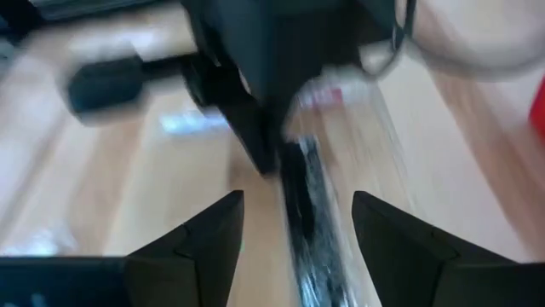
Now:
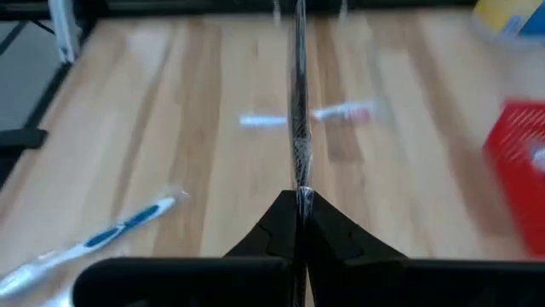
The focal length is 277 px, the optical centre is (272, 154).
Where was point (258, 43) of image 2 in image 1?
hidden
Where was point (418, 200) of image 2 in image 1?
[424, 219]
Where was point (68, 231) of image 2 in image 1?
out of view
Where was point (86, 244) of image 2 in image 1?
out of view
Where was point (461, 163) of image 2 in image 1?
[493, 151]
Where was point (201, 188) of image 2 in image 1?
[101, 226]
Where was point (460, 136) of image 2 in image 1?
[485, 110]
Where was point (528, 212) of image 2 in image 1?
out of view
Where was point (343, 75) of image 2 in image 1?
hidden
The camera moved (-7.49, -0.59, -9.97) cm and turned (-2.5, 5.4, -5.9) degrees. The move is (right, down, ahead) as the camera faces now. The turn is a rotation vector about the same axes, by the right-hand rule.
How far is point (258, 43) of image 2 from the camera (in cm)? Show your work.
Match in image 1: hidden, so can't triangulate
Depth: about 41.7 cm
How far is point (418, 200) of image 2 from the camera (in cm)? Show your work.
Match in image 1: (424, 219)
Lens distortion: small
Corrected for the turn = (424, 219) rotated by (2.5, -5.4, 5.9) degrees = (384, 217)
Parallax in x = 384 - 418 = -34 px
Pixels from centre = 384 - 272 = 112 px
Depth = (focal length * move right - pixels from centre * move ahead) / parallax = (277 * (-7.49) - 112 * (-9.97)) / (-34) = (-2074.73 - (-1116.64)) / (-34) = -958.09 / (-34) = 28.2 cm
